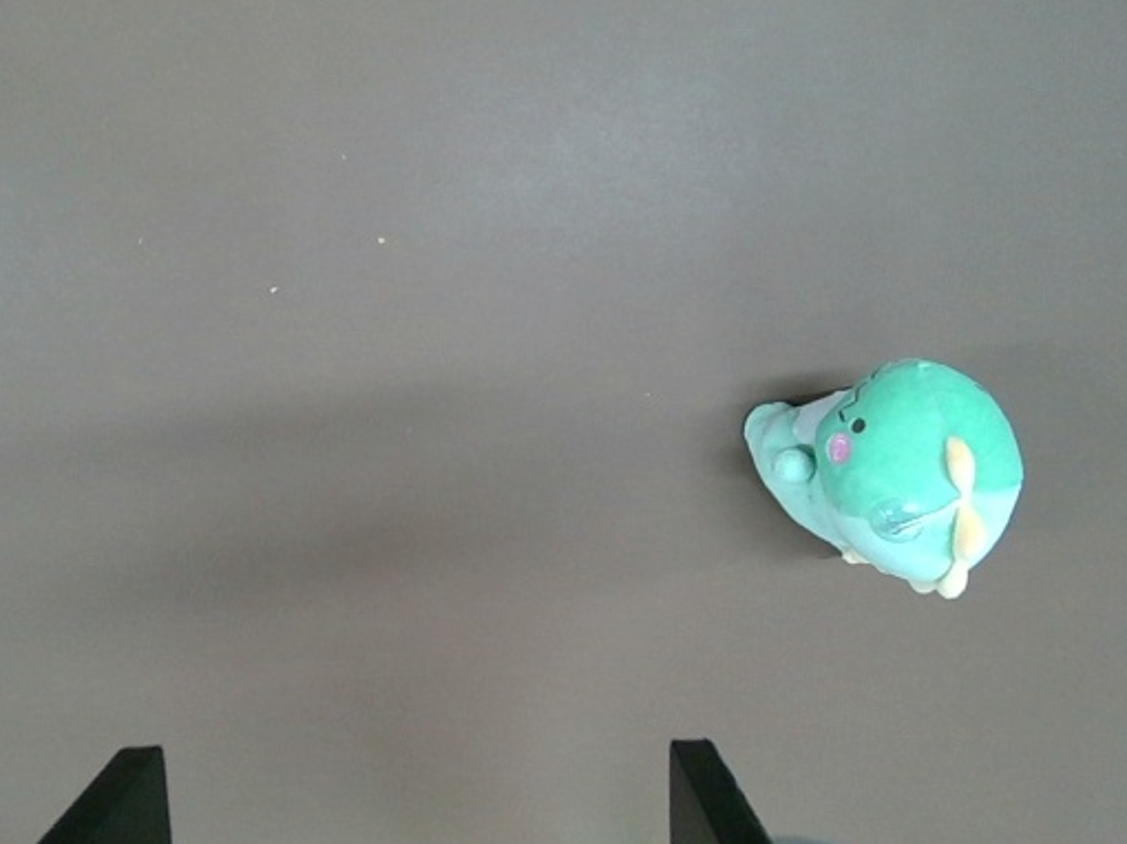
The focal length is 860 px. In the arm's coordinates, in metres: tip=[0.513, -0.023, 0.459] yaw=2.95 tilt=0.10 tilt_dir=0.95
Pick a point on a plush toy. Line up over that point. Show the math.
Plush toy: pixel (896, 467)
Spot straight below the gripper: (480, 399)
Offset right in the picture ≈ 0.224 m
Offset up in the picture ≈ -0.013 m
Picture right, in the arm's axes = (cos(yaw), sin(yaw)) = (cos(2.95), sin(2.95)) = (-0.982, 0.190)
Picture up, in the arm's axes = (-sin(yaw), cos(yaw)) = (-0.190, -0.982)
Move = offset right * picture right + offset up * picture up = 0.224 * (-0.982, 0.190) + (-0.013) * (-0.190, -0.982) = (-0.217, 0.055) m
Goal = tip + move = (0.513, -0.023) + (-0.217, 0.055) = (0.296, 0.032) m
Distance to move = sqrt((-0.217)^2 + 0.055^2) = 0.224 m
Already lined up (within 0.02 m)? 0.224 >= 0.02, so no
